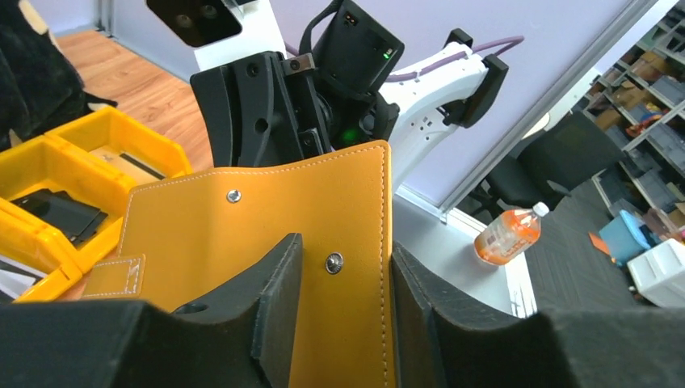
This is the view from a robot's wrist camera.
Input: camera to the spot at pixel column 173, row 164 longer than camera to the spot at pixel column 533, row 191?
Output: no
Input: camera to the spot at pixel column 583, row 43 longer than camera to the spot at pixel column 271, row 360?
Output: yes
Input: camera to the spot at pixel column 0, row 207 longer than camera to the spot at pixel column 235, row 175?
Output: yes
